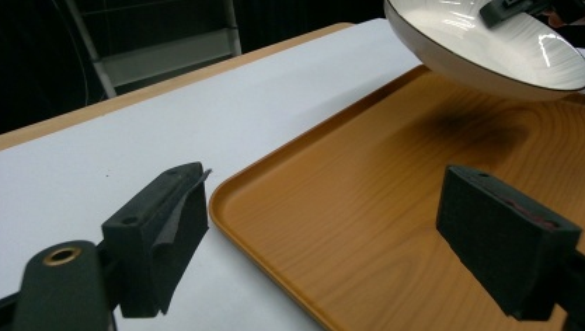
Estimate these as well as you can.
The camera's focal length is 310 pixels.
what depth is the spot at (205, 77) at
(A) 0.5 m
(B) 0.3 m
A

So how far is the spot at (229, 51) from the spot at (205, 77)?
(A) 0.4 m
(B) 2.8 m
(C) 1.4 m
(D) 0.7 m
C

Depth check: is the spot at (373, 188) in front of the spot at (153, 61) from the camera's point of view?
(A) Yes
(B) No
A

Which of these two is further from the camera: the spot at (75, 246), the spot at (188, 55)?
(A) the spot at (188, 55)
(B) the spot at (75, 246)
A

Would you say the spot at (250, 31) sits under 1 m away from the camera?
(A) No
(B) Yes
A

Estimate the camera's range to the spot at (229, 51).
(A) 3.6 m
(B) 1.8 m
B

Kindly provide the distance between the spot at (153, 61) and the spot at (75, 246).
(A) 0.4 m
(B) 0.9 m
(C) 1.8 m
C

